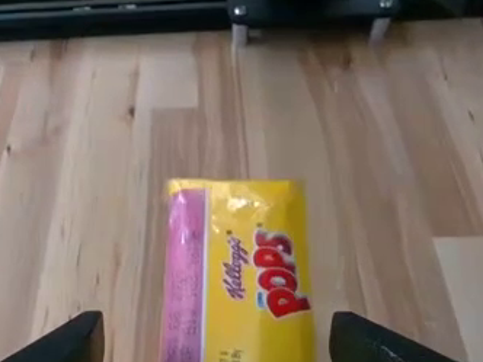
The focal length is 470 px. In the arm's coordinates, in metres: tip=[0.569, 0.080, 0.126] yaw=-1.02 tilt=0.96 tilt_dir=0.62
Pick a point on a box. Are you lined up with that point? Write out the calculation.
Box: at (239, 314)
Spot straight below the gripper: (224, 337)
Error right in the picture ≈ 0.004 m
Error up in the picture ≈ 0.006 m
Picture right, in the arm's axes = (cos(yaw), sin(yaw)) = (cos(-1.02), sin(-1.02)) = (0.523, -0.852)
Picture up, in the arm's axes = (-sin(yaw), cos(yaw)) = (0.852, 0.523)
Move = error right × picture right + error up × picture up = 0.004 × (0.523, -0.852) + 0.006 × (0.852, 0.523) = (0.007, 0.000) m
Goal = tip + move = (0.569, 0.080) + (0.007, 0.000) = (0.576, 0.080) m
Length of the move = √(0.007² + 0.000²) = 0.007 m
Lined up (within 0.02 m)? 0.007 < 0.02, so yes
